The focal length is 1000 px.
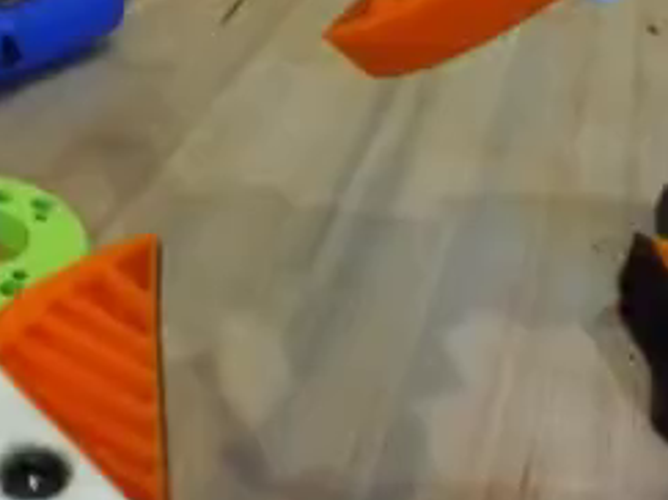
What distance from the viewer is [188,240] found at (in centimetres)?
45.8

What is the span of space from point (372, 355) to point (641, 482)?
0.367ft

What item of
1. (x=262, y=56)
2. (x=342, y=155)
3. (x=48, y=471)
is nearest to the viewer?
(x=48, y=471)

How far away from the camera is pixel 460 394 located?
1.394 ft

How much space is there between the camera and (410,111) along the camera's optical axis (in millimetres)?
609

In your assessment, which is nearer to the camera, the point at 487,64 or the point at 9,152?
the point at 9,152

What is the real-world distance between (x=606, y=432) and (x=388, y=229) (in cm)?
14.0

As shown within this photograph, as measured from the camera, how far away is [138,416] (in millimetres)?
135

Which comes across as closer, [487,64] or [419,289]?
[419,289]

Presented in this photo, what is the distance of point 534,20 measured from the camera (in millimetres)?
758

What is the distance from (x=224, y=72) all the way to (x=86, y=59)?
82mm

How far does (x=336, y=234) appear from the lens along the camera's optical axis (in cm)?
49.2

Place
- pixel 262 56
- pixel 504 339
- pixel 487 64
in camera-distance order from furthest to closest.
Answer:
pixel 487 64 → pixel 262 56 → pixel 504 339

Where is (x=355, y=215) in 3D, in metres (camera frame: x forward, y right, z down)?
(0.509, 0.010, -0.017)

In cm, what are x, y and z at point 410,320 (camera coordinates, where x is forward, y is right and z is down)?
(45.5, 3.2, 3.1)

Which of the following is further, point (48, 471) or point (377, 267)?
point (377, 267)

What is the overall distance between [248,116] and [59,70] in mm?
111

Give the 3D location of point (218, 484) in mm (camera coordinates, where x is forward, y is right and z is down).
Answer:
(354, -41, 83)

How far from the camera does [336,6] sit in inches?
27.66

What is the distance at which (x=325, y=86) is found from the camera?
0.609 m

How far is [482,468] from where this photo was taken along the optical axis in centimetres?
39.6

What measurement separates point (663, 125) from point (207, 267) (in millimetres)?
352

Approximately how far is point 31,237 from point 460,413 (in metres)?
0.188
